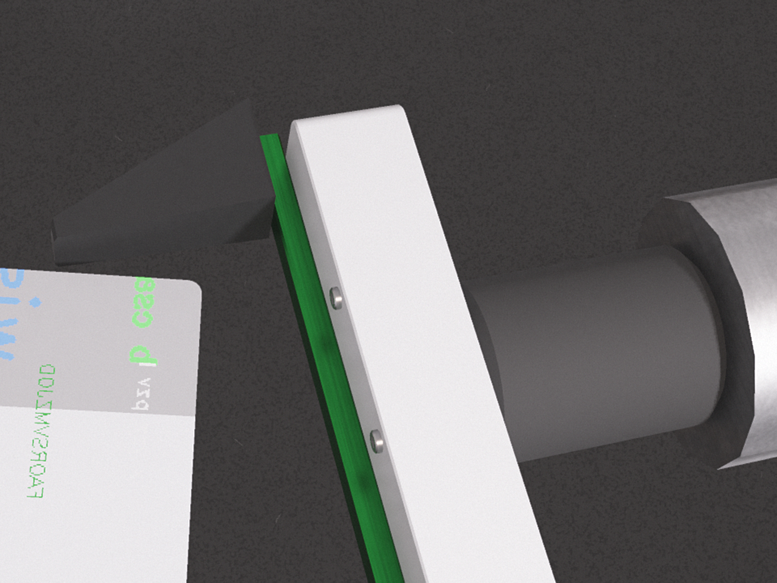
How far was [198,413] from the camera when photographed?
141.2 cm

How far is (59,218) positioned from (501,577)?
12.6cm

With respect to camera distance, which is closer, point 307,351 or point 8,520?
point 8,520

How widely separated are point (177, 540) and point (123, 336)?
0.159 feet

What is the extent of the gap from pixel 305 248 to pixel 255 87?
3.985 ft

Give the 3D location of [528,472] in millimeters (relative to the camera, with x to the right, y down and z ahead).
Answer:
(114, 148, 1384)

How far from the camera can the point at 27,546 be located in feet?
1.135

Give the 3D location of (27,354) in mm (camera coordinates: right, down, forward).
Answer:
(-78, 14, 366)

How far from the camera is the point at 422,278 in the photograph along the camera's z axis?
0.364m

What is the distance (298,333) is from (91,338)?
1081 millimetres

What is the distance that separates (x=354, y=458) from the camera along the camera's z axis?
361 millimetres

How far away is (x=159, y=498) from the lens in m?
0.355

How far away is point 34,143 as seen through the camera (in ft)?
5.082

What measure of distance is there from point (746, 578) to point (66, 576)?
3.499 ft

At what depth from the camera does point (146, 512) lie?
0.353 meters

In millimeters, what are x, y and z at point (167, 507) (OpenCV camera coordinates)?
(-46, 45, 354)

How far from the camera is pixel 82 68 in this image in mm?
1592

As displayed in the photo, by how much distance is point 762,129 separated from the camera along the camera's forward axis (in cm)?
155.3

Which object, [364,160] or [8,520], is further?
[364,160]

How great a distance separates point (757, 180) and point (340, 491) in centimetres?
48.0
